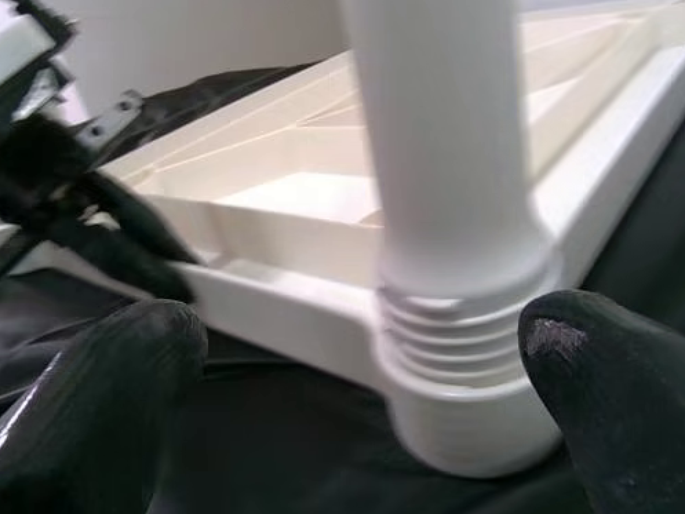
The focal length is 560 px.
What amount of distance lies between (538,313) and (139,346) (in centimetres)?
6.3

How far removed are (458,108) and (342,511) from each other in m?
0.114

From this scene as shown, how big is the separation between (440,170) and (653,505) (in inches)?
3.01

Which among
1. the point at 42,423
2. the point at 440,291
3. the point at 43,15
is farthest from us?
the point at 43,15

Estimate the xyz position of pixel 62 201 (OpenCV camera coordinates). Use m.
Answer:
(-0.127, -0.025, 0.248)

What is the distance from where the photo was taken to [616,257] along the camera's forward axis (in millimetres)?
228

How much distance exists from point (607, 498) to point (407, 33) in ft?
0.286

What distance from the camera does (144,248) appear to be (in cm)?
25.8

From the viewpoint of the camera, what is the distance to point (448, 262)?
0.134 m

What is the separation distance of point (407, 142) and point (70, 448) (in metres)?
0.089

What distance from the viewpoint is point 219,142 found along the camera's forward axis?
44.6 centimetres

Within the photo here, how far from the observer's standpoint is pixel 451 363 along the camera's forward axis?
141mm

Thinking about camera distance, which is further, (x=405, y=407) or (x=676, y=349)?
(x=405, y=407)

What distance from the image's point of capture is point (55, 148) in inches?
9.11

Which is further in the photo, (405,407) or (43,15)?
(43,15)

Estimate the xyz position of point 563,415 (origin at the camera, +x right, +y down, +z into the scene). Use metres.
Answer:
(0.035, 0.025, 0.090)

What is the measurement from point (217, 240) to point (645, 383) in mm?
249

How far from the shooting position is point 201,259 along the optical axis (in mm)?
292

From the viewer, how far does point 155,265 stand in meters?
0.252

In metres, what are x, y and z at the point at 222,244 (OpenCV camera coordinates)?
(-0.063, -0.006, 0.292)

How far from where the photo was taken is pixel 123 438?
0.068 meters

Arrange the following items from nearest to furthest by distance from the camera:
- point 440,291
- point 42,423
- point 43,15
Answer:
point 42,423 → point 440,291 → point 43,15

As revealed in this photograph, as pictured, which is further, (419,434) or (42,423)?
(419,434)
